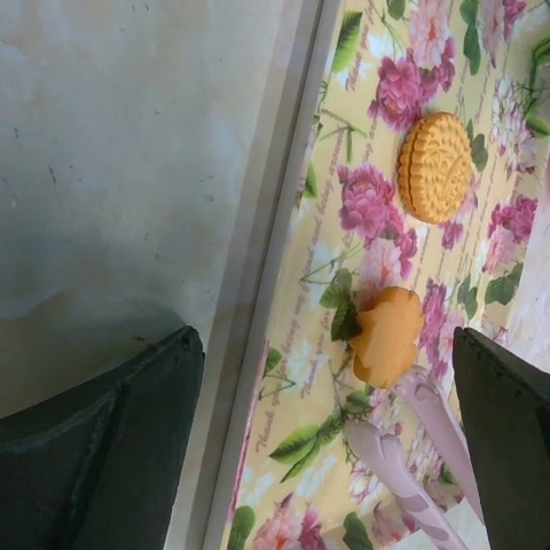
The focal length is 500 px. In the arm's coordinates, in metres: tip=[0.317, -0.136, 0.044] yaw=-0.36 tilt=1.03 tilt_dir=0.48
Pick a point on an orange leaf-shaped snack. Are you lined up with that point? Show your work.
Orange leaf-shaped snack: pixel (386, 350)
Spot straight below the gripper: (267, 322)
Offset right in the picture ≈ 0.056 m
Offset up in the picture ≈ -0.021 m
Picture right, in the arm's axes = (cos(yaw), sin(yaw)) = (cos(-0.36), sin(-0.36)) = (0.936, -0.352)
Picture up, in the arm's axes = (-sin(yaw), cos(yaw)) = (0.352, 0.936)
Move = offset right × picture right + offset up × picture up = 0.056 × (0.936, -0.352) + (-0.021) × (0.352, 0.936) = (0.045, -0.039) m
Goal = tip + move = (0.317, -0.136) + (0.045, -0.039) = (0.362, -0.175) m
Length of the move = √(0.045² + (-0.039)²) = 0.060 m
Lined up (within 0.02 m)? 0.060 ≥ 0.02, so no
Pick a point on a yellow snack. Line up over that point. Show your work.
Yellow snack: pixel (433, 157)
Spot straight below the gripper: (267, 322)
Offset right in the picture ≈ 0.082 m
Offset up in the picture ≈ 0.058 m
Picture right, in the arm's axes = (cos(yaw), sin(yaw)) = (cos(-0.36), sin(-0.36)) = (0.936, -0.352)
Picture up, in the arm's axes = (-sin(yaw), cos(yaw)) = (0.352, 0.936)
Move = offset right × picture right + offset up × picture up = 0.082 × (0.936, -0.352) + 0.058 × (0.352, 0.936) = (0.097, 0.025) m
Goal = tip + move = (0.317, -0.136) + (0.097, 0.025) = (0.414, -0.111) m
Length of the move = √(0.097² + 0.025²) = 0.100 m
Lined up already (within 0.02 m)? 0.100 ≥ 0.02, so no
